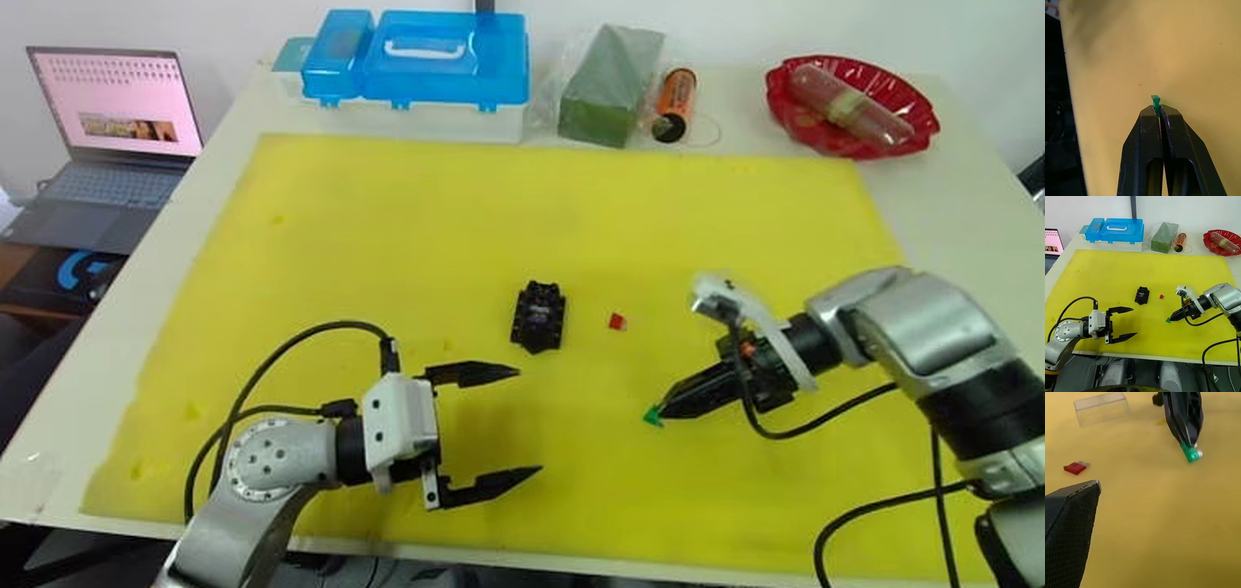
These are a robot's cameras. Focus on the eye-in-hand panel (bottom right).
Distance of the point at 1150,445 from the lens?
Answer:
Maybe 265 mm.
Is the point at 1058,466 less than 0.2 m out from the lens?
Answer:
no
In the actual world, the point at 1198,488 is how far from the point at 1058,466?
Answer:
That's roughly 144 mm.
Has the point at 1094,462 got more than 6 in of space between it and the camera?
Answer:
yes
